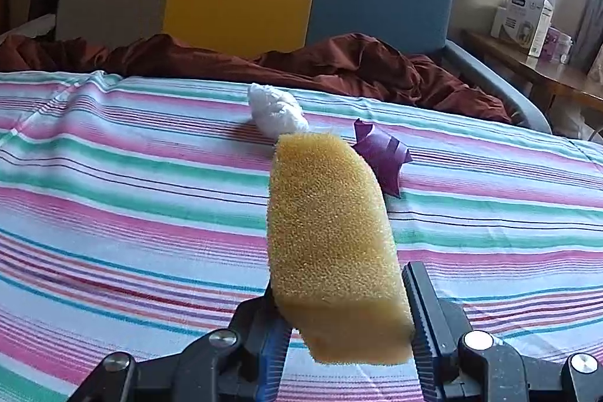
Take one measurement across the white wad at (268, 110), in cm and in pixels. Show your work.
Real span ≈ 4.1 cm
Edges: (251, 115), (298, 103)
Apparent span = sqrt((298 - 251)^2 + (115 - 103)^2) = 49 px
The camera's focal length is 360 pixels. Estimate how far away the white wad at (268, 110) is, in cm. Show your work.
Depth = focal length * real span / apparent span = 360 * 4.1 / 49 = 30.1 cm
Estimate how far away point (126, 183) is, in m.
0.213
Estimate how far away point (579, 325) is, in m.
0.187
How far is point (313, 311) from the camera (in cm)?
8.5
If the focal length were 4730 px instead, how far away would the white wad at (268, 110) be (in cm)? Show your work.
Depth = focal length * real span / apparent span = 4730 * 4.1 / 49 = 395.8 cm
